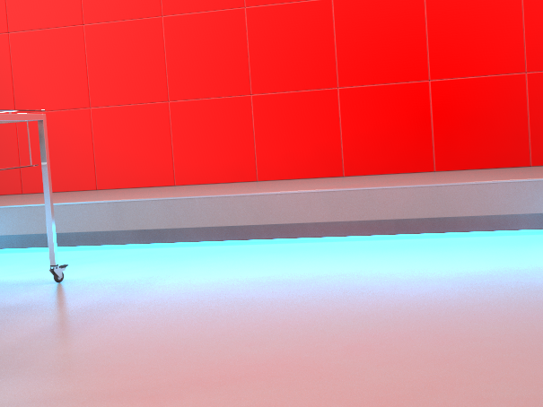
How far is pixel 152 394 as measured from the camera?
68.5 inches

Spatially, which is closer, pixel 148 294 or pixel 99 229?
pixel 148 294

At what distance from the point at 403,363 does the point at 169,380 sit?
0.54m

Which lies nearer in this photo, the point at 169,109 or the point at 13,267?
the point at 13,267

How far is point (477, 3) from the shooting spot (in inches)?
167

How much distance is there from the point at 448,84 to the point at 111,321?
2.57 m

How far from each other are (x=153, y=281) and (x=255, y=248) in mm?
766

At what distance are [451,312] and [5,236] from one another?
2.80 m

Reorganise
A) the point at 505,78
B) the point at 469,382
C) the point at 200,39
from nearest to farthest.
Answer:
the point at 469,382 → the point at 505,78 → the point at 200,39

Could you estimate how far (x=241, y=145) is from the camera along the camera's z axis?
459 centimetres

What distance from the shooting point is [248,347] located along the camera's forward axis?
2066 mm

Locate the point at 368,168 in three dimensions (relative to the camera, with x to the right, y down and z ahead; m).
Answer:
(0.54, -0.20, 4.46)

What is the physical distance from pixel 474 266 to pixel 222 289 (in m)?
0.92

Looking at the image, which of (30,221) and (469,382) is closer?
(469,382)

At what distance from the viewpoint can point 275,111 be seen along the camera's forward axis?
4.53m

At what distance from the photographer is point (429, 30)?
170 inches

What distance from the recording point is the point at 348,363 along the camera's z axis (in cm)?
188

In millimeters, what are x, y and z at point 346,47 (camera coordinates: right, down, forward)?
(419, -871, 4407)

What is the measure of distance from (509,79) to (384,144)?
0.74 meters

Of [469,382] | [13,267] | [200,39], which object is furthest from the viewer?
[200,39]

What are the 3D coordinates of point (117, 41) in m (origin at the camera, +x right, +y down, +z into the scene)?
(-0.92, -0.96, 4.67)

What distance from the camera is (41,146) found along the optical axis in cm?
309

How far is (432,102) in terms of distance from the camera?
171 inches
